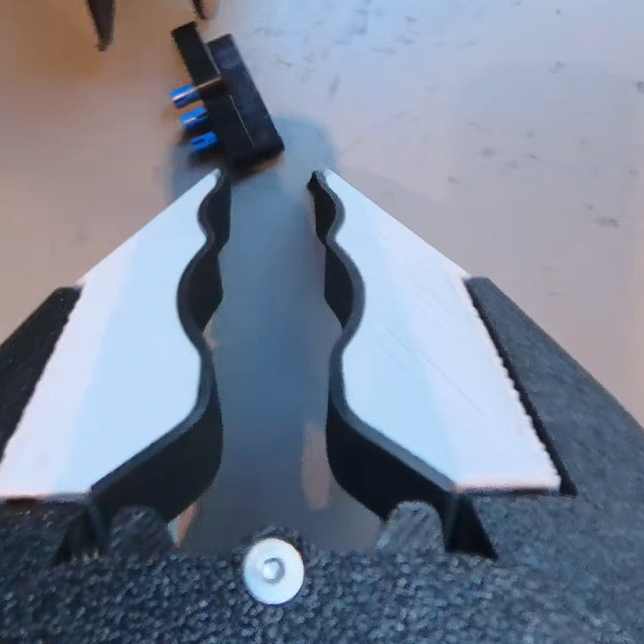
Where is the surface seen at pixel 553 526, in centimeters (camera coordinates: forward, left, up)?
(6.7, -2.5, -2.2)

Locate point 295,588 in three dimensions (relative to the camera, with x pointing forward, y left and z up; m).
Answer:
(0.057, 0.003, -0.025)

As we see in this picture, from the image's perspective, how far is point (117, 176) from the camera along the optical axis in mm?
147

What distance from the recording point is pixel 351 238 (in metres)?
0.107

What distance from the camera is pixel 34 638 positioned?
0.165 ft

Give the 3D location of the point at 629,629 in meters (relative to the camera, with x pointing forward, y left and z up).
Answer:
(0.060, -0.029, -0.028)

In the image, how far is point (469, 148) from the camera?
6.03 inches

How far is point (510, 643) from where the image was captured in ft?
0.177

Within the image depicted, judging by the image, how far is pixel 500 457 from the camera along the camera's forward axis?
0.239 feet

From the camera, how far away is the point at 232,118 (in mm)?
142

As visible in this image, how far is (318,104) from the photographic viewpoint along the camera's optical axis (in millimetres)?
150

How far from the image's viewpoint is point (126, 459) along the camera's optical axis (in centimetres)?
6.8
